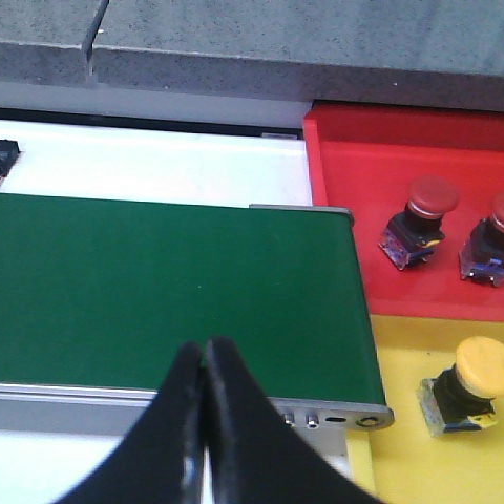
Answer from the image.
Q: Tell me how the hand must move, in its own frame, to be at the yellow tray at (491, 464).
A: 18.5cm right / 18.5cm down / 17.0cm forward
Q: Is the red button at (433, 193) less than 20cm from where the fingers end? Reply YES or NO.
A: NO
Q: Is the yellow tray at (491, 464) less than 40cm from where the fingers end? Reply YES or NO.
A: YES
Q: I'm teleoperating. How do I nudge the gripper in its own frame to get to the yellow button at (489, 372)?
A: 16.2cm right / 10.5cm down / 15.7cm forward
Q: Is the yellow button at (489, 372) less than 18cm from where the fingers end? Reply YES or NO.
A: NO
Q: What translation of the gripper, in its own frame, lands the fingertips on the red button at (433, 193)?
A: 17.1cm right / 3.4cm down / 28.4cm forward
